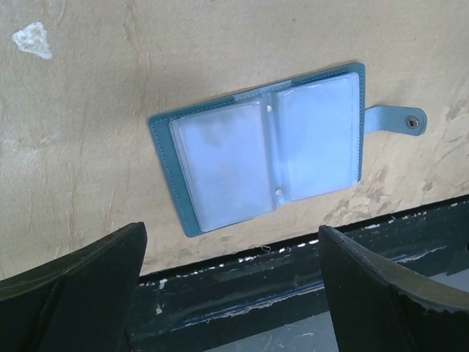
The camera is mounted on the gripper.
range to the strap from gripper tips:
6.8 inches
